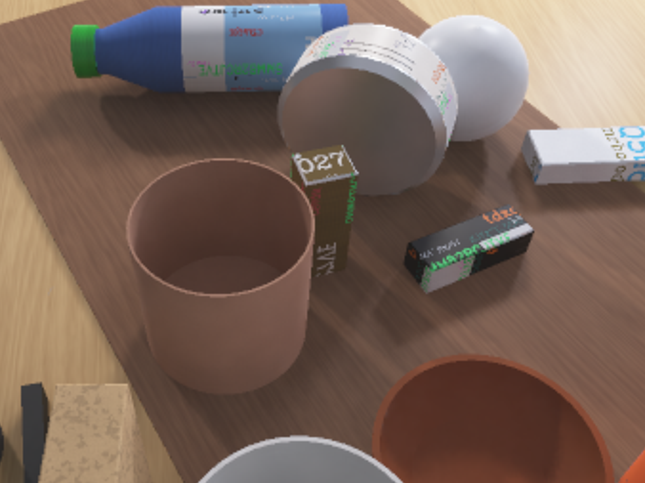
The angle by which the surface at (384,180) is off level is 90 deg.
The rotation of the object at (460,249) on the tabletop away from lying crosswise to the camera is 29 deg.
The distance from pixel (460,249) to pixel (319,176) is 8.3 centimeters.
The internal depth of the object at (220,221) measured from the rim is 6.1 centimeters.
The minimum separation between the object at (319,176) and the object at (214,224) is 0.6 centimeters.
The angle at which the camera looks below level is 48 deg.
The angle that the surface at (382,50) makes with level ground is 6 deg.
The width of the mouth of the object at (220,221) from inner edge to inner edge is 7.1 centimeters.
